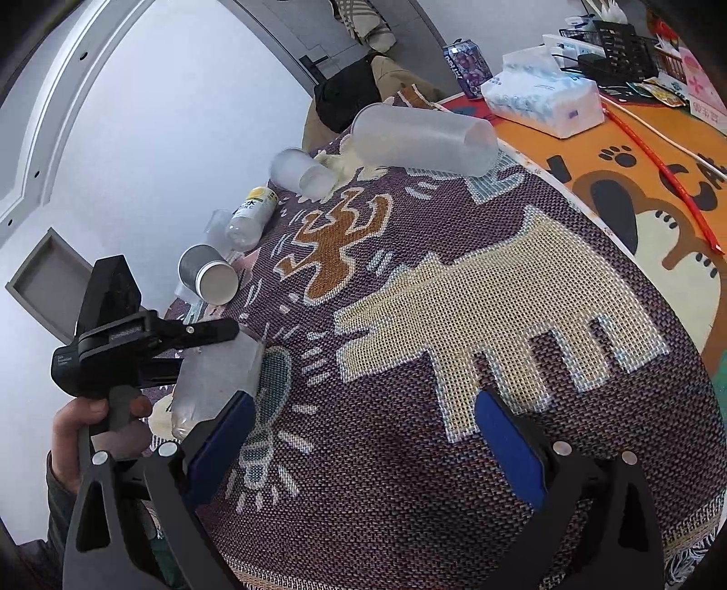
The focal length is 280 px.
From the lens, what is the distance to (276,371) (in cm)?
22.5

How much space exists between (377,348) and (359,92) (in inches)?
37.16

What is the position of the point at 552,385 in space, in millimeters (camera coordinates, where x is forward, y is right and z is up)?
(106, 89, -35)

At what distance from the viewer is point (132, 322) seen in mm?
141

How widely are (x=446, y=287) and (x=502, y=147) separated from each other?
17.8 cm

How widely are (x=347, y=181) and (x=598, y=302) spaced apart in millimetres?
357

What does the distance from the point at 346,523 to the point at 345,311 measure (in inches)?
5.87

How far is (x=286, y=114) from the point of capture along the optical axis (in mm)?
1355

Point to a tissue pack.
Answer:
(545,100)

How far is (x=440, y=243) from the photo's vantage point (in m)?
0.20

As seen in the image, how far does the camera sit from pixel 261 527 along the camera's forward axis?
0.467ft

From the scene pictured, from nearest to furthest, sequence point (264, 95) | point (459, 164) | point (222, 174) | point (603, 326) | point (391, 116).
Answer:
point (603, 326)
point (459, 164)
point (391, 116)
point (264, 95)
point (222, 174)

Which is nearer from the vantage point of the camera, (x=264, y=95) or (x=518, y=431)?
(x=518, y=431)

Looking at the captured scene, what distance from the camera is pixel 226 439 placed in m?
0.09

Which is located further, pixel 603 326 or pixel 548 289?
pixel 548 289

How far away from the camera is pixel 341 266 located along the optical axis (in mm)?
258

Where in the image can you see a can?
(468, 63)

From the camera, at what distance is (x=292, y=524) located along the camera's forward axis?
0.13 m

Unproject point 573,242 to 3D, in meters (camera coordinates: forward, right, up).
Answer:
(0.126, 0.123, 0.040)
